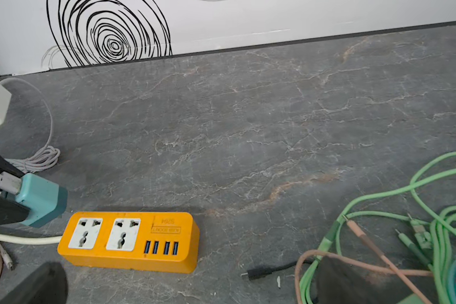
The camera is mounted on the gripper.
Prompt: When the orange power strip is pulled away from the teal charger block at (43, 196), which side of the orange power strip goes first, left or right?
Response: right

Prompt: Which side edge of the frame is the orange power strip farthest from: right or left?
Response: right

